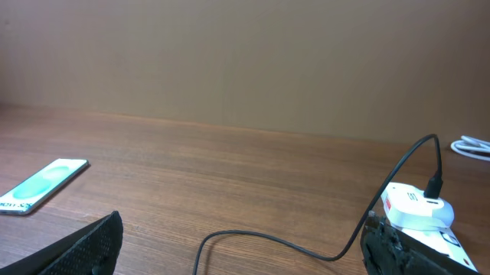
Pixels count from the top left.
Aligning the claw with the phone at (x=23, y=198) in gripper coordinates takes 33.8 cm to the left and 17.2 cm down.
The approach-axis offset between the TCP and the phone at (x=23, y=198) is 22.9 cm.
